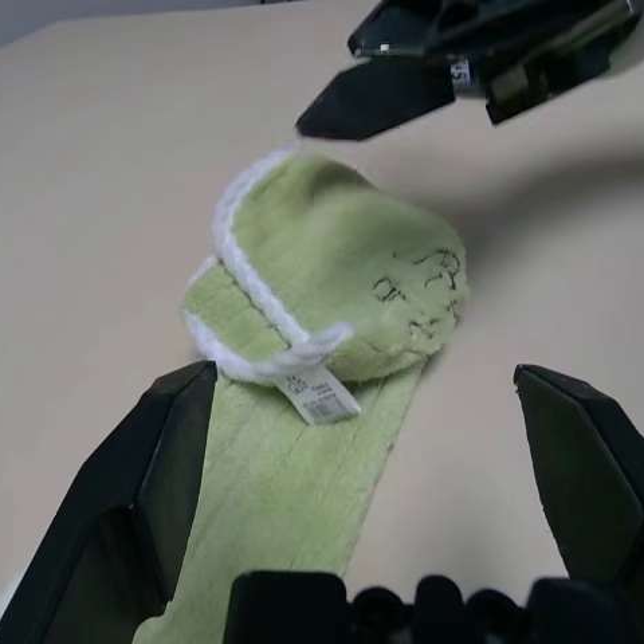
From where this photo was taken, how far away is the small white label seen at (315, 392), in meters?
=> 0.222 meters
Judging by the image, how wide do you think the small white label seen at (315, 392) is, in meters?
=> 0.027 meters
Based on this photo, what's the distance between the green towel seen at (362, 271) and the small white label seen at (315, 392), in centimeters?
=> 5.9 centimeters
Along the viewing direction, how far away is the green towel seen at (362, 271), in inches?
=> 9.4 inches
